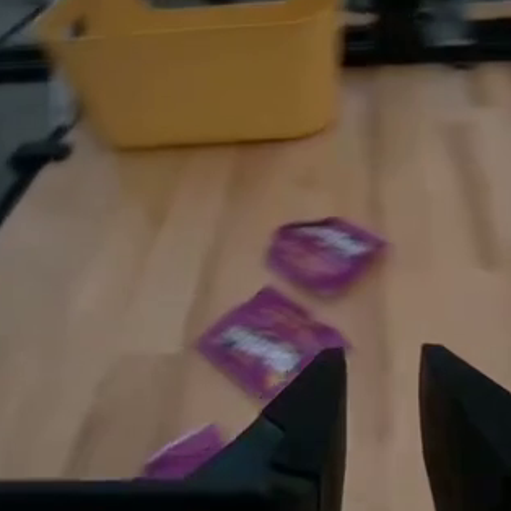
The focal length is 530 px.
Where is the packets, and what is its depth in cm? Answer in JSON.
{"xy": [267, 340], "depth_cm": 33.9}
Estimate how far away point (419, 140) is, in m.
0.501
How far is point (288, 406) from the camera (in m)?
0.077
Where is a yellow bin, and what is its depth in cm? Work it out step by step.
Location: (192, 56)
Opposite edges: (51, 65), (339, 65)
Apparent span = 339 - 51 = 288 px
True span ≈ 25.1 cm
Distance = focal length × true span / apparent span = 530 × 25.1 / 288 = 46.2 cm
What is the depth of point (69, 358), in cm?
35.4
